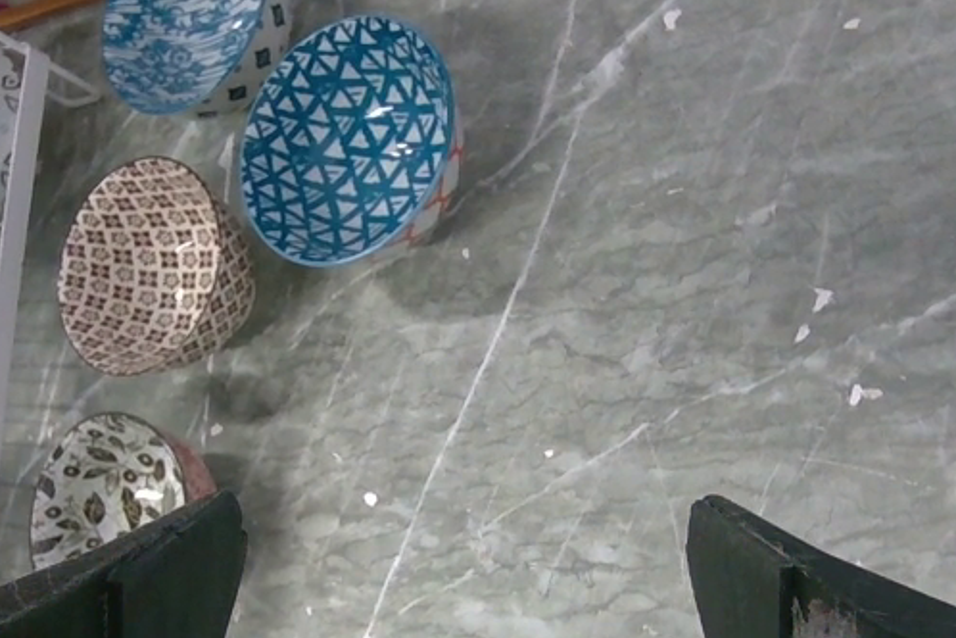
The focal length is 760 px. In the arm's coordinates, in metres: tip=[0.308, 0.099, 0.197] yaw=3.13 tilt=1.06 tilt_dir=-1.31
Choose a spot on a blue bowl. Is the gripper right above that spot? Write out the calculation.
Blue bowl: at (352, 123)
Where the gripper would land: (677, 506)
Gap right in the image ≈ -0.154 m
Gap up in the image ≈ 0.193 m
Image right, in the arm's axes = (cos(yaw), sin(yaw)) = (cos(3.13), sin(3.13)) = (-1.000, 0.012)
Image up, in the arm's axes = (-sin(yaw), cos(yaw)) = (-0.012, -1.000)
Move = gap right × image right + gap up × image up = -0.154 × (-1.000, 0.012) + 0.193 × (-0.012, -1.000) = (0.152, -0.195) m
Goal = tip + move = (0.308, 0.099) + (0.152, -0.195) = (0.460, -0.096) m
Length of the move = √(0.152² + (-0.195)²) = 0.247 m
Lined up (within 0.02 m)? 0.247 ≥ 0.02, so no
